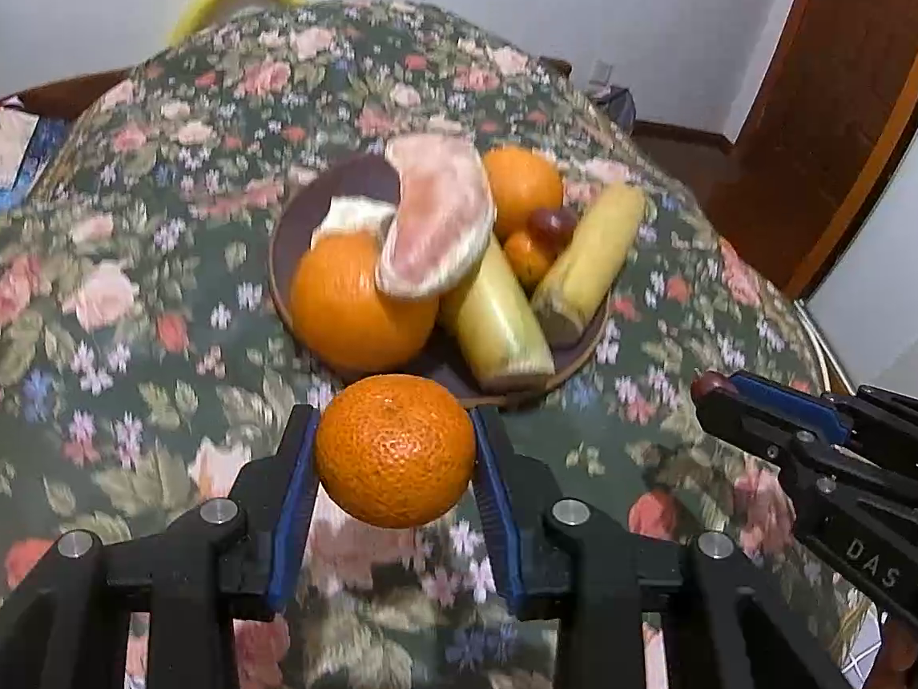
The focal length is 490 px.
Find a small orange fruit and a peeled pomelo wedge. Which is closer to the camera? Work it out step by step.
Small orange fruit: pixel (394, 437), depth ≈ 10.0 cm
Peeled pomelo wedge: pixel (443, 223), depth ≈ 19.9 cm
Depths: 10.0 < 19.9
Answer: small orange fruit
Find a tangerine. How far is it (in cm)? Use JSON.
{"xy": [523, 180], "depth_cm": 27.2}
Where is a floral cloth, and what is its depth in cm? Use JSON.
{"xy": [86, 357], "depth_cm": 20.6}
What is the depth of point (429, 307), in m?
0.21
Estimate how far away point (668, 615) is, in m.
0.06
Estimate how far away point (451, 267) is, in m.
0.19
